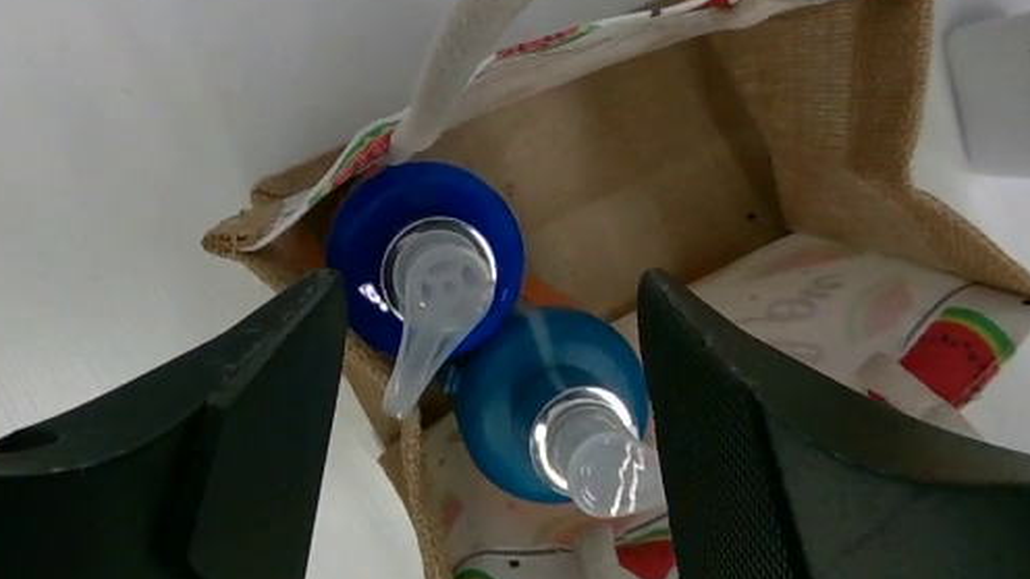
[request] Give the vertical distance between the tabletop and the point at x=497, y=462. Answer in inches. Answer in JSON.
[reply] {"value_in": 5.4}
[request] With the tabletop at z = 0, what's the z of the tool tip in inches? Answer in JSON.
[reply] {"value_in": 8.1}
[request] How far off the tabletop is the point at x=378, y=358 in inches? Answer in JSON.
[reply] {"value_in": 5.5}
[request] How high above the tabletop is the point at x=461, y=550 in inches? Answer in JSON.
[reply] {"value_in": 4.8}
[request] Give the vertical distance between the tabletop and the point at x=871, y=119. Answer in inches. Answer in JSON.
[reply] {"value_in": 5.2}
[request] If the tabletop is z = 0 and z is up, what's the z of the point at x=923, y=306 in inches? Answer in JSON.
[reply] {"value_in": 4.7}
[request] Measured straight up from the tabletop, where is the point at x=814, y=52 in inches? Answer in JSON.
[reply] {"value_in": 4.0}
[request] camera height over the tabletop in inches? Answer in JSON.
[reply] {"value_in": 13.9}
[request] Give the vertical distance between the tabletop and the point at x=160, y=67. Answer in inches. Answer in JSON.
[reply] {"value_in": 0.0}
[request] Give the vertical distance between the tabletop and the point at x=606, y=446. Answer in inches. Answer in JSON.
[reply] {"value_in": 7.1}
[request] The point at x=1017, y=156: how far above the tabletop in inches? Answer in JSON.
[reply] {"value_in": 1.2}
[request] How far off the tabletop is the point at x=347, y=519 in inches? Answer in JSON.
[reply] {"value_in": 0.0}
